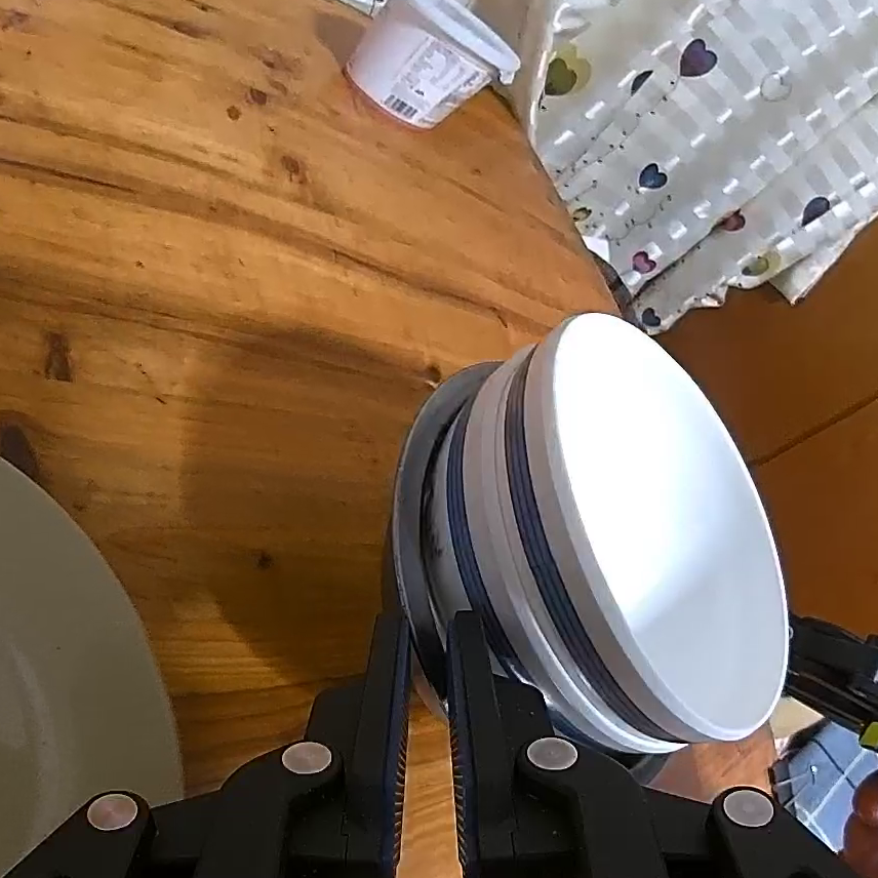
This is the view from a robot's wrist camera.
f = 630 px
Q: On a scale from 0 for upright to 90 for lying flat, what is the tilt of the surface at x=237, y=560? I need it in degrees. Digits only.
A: 90
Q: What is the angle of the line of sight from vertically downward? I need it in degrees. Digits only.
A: 52
